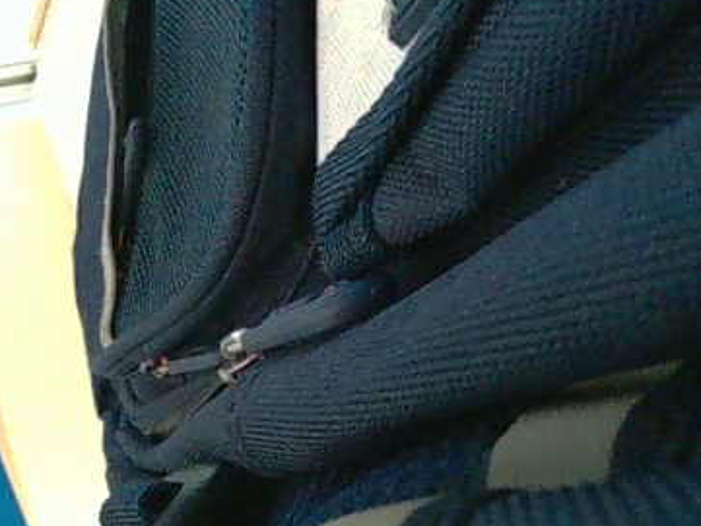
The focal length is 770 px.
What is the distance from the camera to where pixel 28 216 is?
666 mm

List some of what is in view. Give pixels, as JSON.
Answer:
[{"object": "zip slider", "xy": [239, 350]}]

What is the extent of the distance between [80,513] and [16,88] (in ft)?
1.264

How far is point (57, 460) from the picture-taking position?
61.6cm

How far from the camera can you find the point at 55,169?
0.690 m

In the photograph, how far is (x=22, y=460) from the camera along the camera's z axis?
60.2 cm

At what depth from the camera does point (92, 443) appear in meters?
0.636

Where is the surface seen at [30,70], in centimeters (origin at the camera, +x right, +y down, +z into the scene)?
(-28.7, -17.3, 67.4)

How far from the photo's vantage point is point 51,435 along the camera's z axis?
0.620m

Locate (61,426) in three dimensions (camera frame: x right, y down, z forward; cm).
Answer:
(-25.0, 14.0, 62.7)

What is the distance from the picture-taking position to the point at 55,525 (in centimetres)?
60.0

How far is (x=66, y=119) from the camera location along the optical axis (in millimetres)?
620
